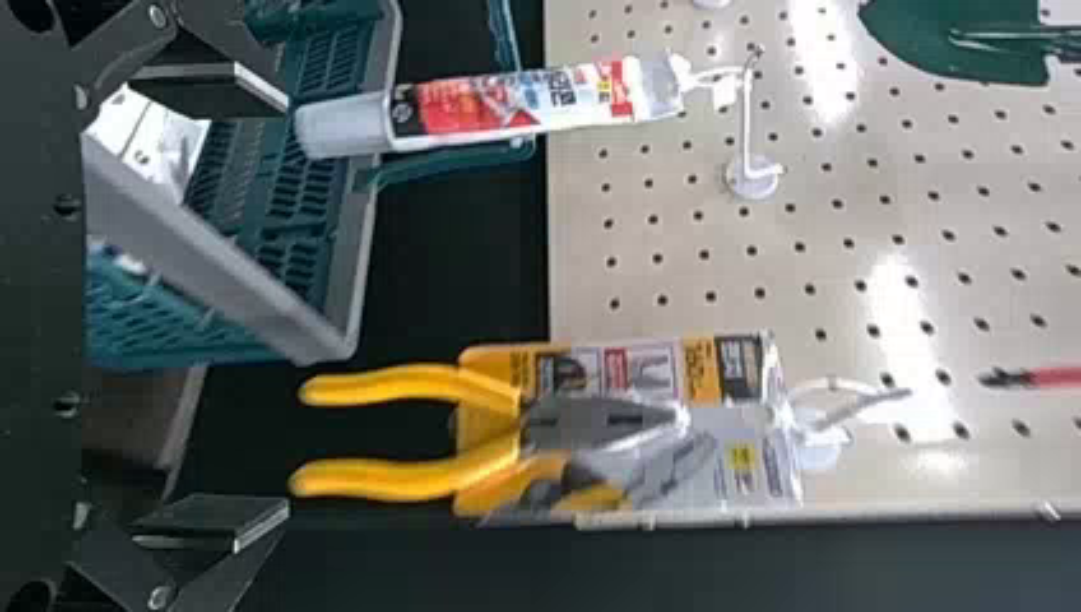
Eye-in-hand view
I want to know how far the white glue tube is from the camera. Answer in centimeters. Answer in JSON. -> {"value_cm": 29.4}
